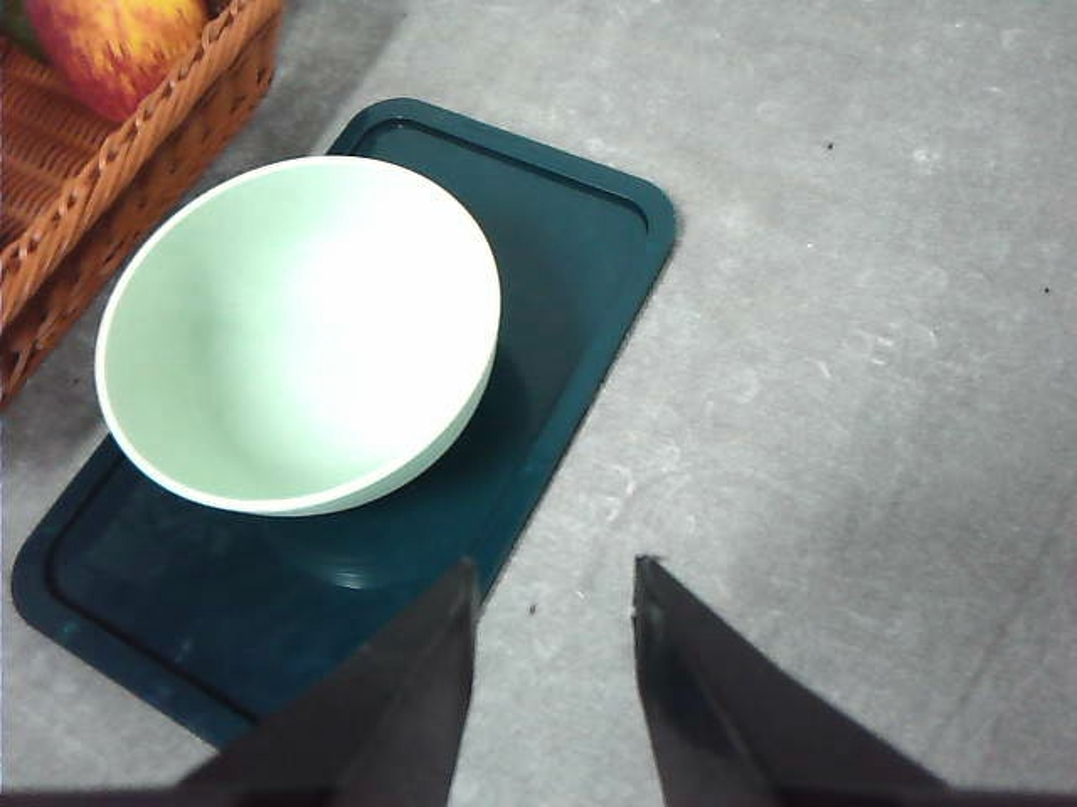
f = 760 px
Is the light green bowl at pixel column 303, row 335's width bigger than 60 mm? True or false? true
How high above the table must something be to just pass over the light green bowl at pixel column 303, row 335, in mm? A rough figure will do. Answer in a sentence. Its top is 61 mm up.
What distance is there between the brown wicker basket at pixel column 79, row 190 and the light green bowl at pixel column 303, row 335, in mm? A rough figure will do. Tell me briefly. approx 93 mm
